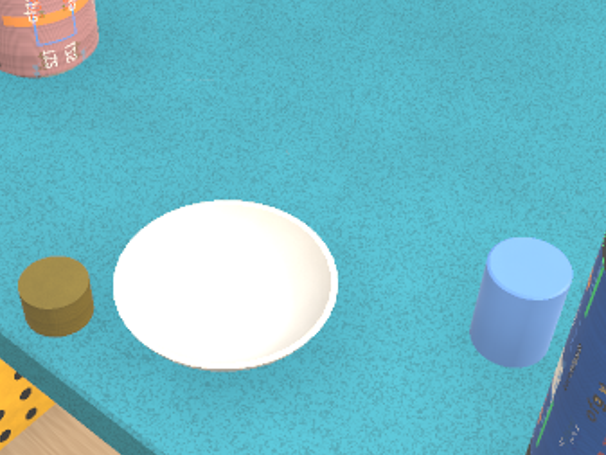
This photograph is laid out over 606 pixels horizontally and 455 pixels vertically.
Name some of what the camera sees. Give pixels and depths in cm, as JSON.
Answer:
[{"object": "bowl", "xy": [225, 285], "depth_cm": 49.3}, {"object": "cylinder", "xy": [520, 301], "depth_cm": 43.6}]

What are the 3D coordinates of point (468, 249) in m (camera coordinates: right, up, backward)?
(0.084, -0.011, -0.521)

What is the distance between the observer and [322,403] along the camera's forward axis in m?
0.452

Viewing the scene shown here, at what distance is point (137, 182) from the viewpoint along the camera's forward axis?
547mm

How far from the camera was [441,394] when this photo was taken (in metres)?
0.457

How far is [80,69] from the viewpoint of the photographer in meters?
0.614

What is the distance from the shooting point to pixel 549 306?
1.441 ft

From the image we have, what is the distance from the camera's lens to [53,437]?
128.7cm

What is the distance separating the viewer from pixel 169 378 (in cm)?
45.8

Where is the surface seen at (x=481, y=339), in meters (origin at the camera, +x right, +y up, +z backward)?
(0.081, -0.051, -0.468)

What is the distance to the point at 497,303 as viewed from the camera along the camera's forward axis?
1.461 ft
